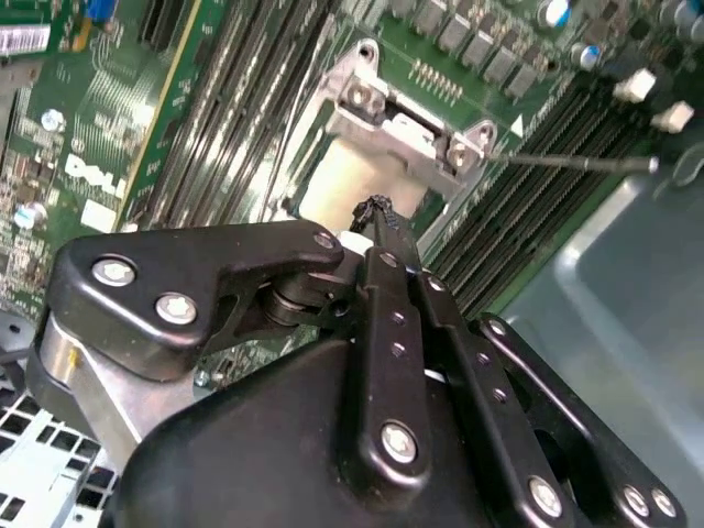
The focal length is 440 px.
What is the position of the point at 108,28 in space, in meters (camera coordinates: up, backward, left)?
(0.084, -0.155, 0.087)

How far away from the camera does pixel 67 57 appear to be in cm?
15.9

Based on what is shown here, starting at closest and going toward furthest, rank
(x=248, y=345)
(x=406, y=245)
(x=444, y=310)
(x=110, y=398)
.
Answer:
(x=110, y=398), (x=444, y=310), (x=406, y=245), (x=248, y=345)

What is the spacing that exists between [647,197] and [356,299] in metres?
0.143

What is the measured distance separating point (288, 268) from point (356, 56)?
0.316ft

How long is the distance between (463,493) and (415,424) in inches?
0.58

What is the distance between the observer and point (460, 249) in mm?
198

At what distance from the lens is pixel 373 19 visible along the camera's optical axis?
6.06 inches

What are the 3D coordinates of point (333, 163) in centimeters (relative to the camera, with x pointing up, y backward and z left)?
(3.8, -17.2, 0.7)

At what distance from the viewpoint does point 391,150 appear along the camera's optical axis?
0.559ft

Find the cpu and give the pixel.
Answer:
(347,182)

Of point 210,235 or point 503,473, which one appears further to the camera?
point 210,235

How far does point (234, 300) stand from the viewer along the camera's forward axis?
0.100 meters

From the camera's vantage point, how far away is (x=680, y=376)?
13.2cm

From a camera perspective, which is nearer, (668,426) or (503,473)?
(503,473)

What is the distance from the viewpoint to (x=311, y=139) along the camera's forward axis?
173 mm

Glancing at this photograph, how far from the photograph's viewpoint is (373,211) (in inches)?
6.48

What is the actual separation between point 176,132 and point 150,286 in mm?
113
